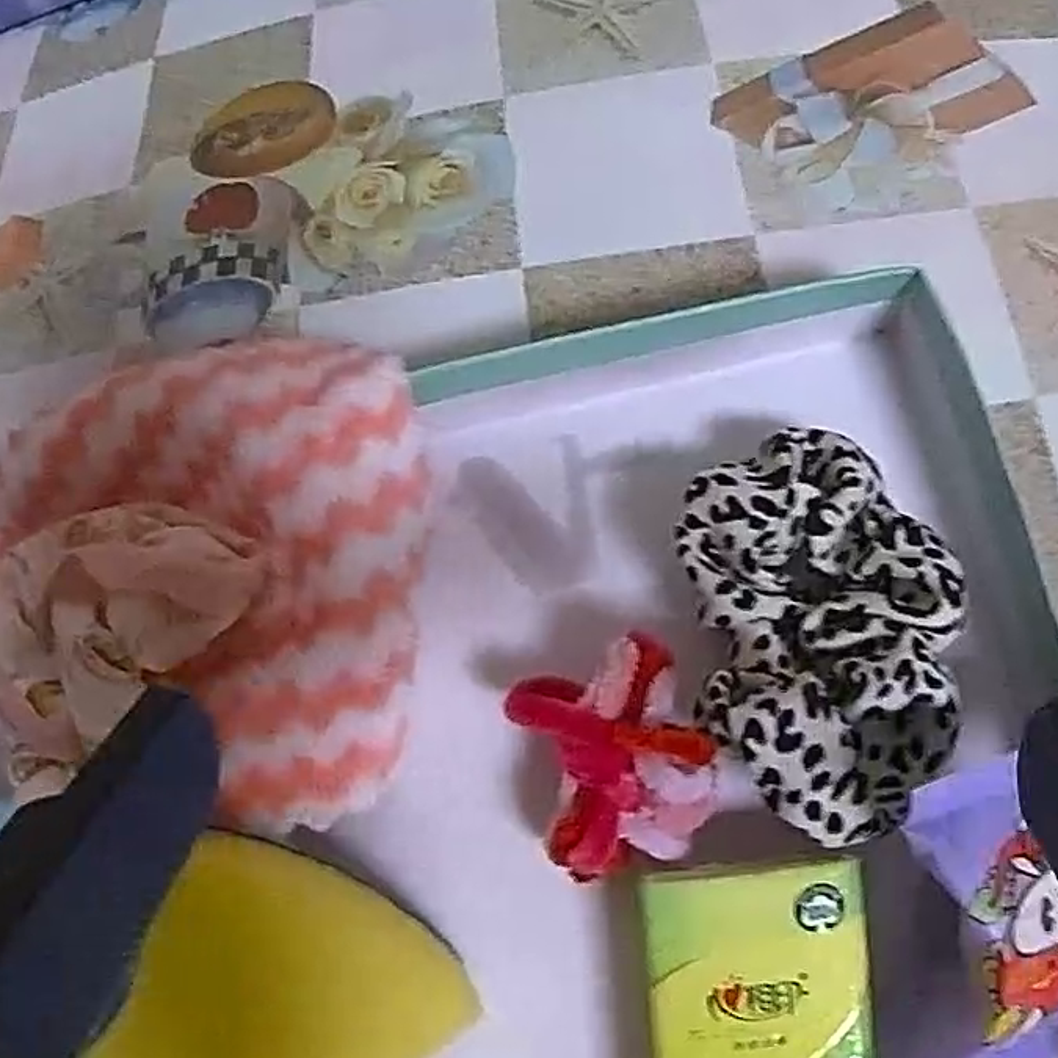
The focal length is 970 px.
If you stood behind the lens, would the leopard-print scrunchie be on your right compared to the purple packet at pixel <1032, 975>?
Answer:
No
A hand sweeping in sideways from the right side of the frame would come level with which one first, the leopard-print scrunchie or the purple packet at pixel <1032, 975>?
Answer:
The purple packet
